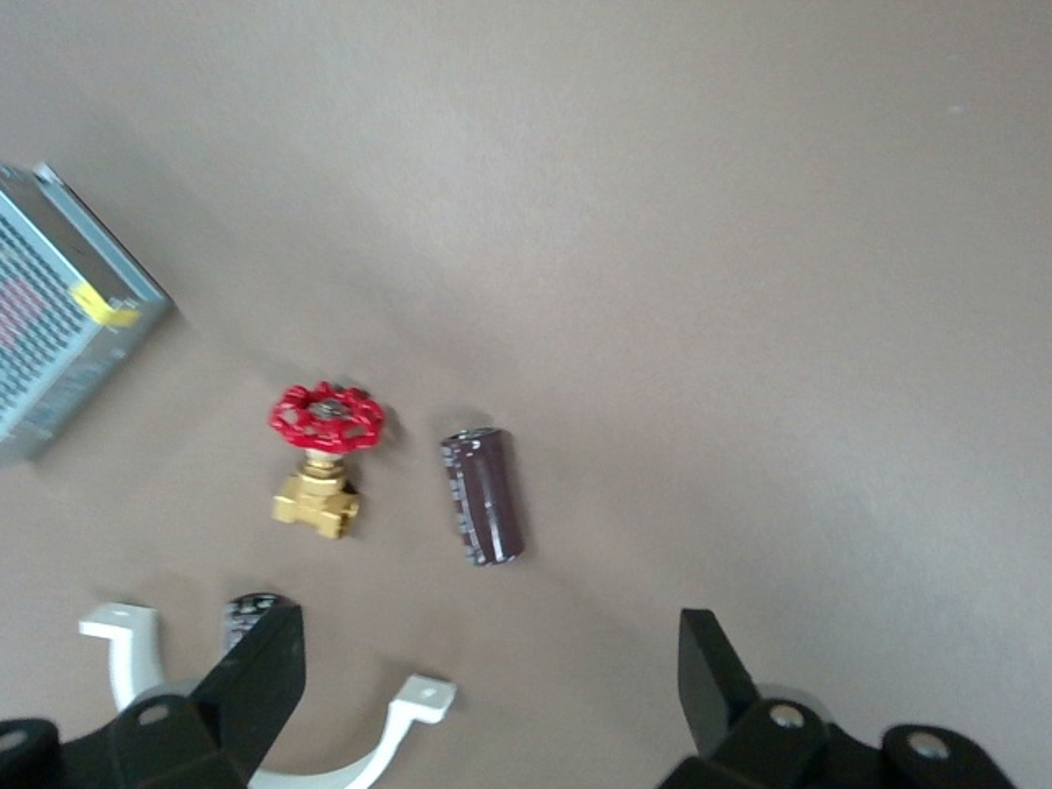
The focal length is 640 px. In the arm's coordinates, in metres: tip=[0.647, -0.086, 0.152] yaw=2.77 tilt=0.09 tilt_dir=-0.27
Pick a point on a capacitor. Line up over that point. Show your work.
Capacitor: at (484, 497)
Going straight down, the gripper lands at: (540, 494)
Offset right in the picture ≈ -0.024 m
Offset up in the picture ≈ 0.004 m
Picture right, in the arm's axes = (cos(yaw), sin(yaw)) = (cos(2.77), sin(2.77)) = (-0.932, 0.363)
Picture up, in the arm's axes = (-sin(yaw), cos(yaw)) = (-0.363, -0.932)
Move = offset right × picture right + offset up × picture up = -0.024 × (-0.932, 0.363) + 0.004 × (-0.363, -0.932) = (0.021, -0.012) m
Target = tip + move = (0.647, -0.086) + (0.021, -0.012) = (0.668, -0.098) m
Distance to move = √(0.021² + (-0.012)²) = 0.024 m
Already lined up (within 0.02 m)? 0.024 ≥ 0.02, so no
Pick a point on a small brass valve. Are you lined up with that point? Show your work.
Small brass valve: at (324, 462)
Going straight down, the gripper lands at: (540, 494)
Offset right in the picture ≈ -0.102 m
Offset up in the picture ≈ 0.020 m
Picture right, in the arm's axes = (cos(yaw), sin(yaw)) = (cos(2.77), sin(2.77)) = (-0.932, 0.363)
Picture up, in the arm's axes = (-sin(yaw), cos(yaw)) = (-0.363, -0.932)
Move = offset right × picture right + offset up × picture up = -0.102 × (-0.932, 0.363) + 0.020 × (-0.363, -0.932) = (0.088, -0.056) m
Target = tip + move = (0.647, -0.086) + (0.088, -0.056) = (0.735, -0.142) m
Distance to move = √(0.088² + (-0.056)²) = 0.104 m
Lined up (within 0.02 m)? 0.104 ≥ 0.02, so no
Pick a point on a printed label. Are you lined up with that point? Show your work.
Printed label: at (17, 313)
Going straight down, the gripper lands at: (540, 494)
Offset right in the picture ≈ -0.248 m
Offset up in the picture ≈ 0.094 m
Picture right, in the arm's axes = (cos(yaw), sin(yaw)) = (cos(2.77), sin(2.77)) = (-0.932, 0.363)
Picture up, in the arm's axes = (-sin(yaw), cos(yaw)) = (-0.363, -0.932)
Move = offset right × picture right + offset up × picture up = -0.248 × (-0.932, 0.363) + 0.094 × (-0.363, -0.932) = (0.197, -0.178) m
Target = tip + move = (0.647, -0.086) + (0.197, -0.178) = (0.844, -0.264) m
Distance to move = √(0.197² + (-0.178)²) = 0.266 m
Lined up (within 0.02 m)? 0.266 ≥ 0.02, so no
